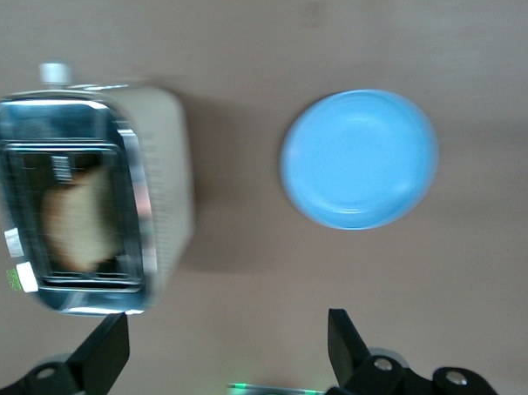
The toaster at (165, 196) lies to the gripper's left.
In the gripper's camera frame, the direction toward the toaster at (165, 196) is up.
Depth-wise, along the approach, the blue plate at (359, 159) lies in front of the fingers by 32.1cm.
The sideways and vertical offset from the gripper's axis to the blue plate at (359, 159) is 16.2cm right and 7.7cm up.
